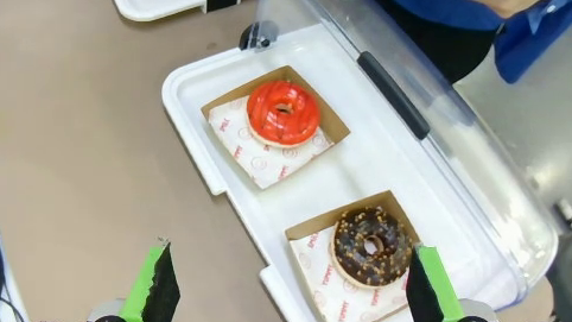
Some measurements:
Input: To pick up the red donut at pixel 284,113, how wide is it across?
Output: 89 millimetres or so.
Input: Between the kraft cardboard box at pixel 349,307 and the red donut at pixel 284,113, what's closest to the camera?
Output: the kraft cardboard box
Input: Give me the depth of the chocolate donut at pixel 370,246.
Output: I'd estimate 460 millimetres.
